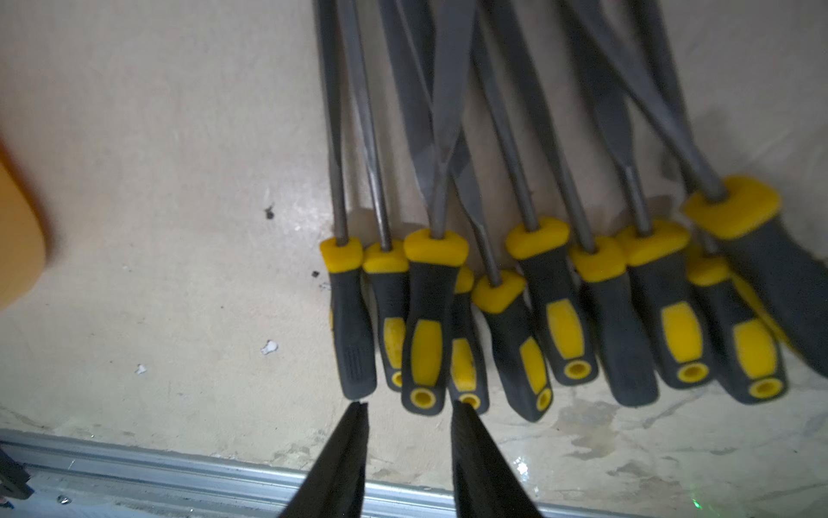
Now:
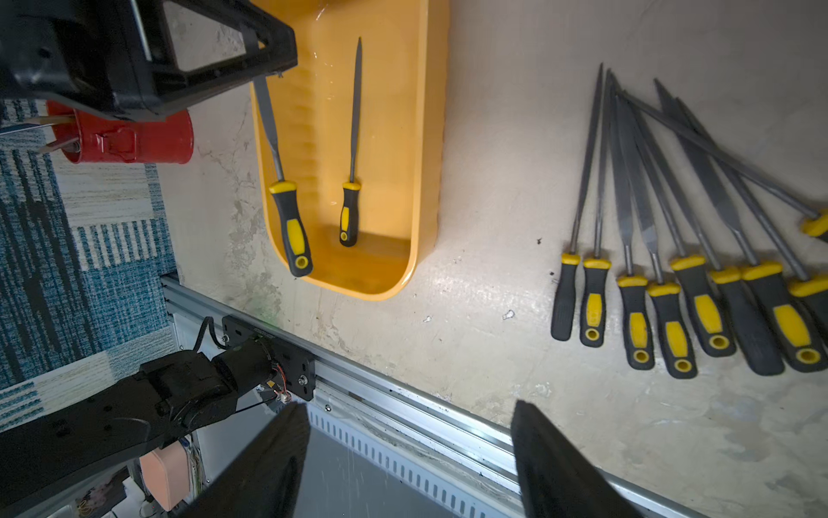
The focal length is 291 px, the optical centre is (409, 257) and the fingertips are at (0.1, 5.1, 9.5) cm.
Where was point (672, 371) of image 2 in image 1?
[525, 411]
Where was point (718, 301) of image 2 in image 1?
[579, 300]
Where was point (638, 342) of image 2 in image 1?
[464, 385]
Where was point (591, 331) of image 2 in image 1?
[401, 378]
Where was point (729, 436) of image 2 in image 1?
[575, 441]
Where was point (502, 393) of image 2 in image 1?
[304, 442]
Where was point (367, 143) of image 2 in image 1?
out of view
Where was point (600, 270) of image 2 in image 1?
[396, 277]
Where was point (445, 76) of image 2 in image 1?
out of view
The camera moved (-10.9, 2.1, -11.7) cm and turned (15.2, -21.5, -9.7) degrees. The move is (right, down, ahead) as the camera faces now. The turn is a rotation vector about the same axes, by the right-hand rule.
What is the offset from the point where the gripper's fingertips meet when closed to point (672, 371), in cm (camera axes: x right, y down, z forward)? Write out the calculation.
Same point in image 1: (525, 411)
Lens distortion: small
Corrected for the turn = (525, 411) rotated by (-15.2, 21.5, 9.7) degrees = (684, 645)
Disparity in y = 645 - 371 = 274 px
Pixels from centre = 645 - 257 = 388 px
Depth = (focal length * move down - pixels from centre * move ahead) / disparity = (291 * 2.1 - 388 * (-11.7)) / 274 = (611.1 - (-4539.6)) / 274 = 5150.7 / 274 = 18.8 cm
Right of the camera: about 17.1 cm
Down from the camera: about 6.9 cm
From the fingertips = (right, down, depth) - fingertips = (17.1, 6.9, 18.8) - (0.1, 5.1, 9.5) = (17.0, 1.8, 9.3) cm
Between the fingers? no
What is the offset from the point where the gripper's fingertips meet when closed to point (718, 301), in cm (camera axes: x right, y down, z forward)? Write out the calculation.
Same point in image 1: (579, 300)
Lens distortion: small
Corrected for the turn = (579, 300) rotated by (-15.2, 21.5, 9.7) degrees = (792, 481)
Disparity in y = 481 - 301 = 180 px
Pixels from centre = 481 - 257 = 224 px
Depth = (focal length * move down - pixels from centre * move ahead) / disparity = (291 * 2.1 - 224 * (-11.7)) / 180 = (611.1 - (-2620.8)) / 180 = 3231.9 / 180 = 18.0 cm
Right of the camera: about 19.2 cm
Down from the camera: about 2.5 cm
From the fingertips = (right, down, depth) - fingertips = (19.2, 2.5, 18.0) - (0.1, 5.1, 9.5) = (19.1, -2.6, 8.5) cm
Between the fingers? no
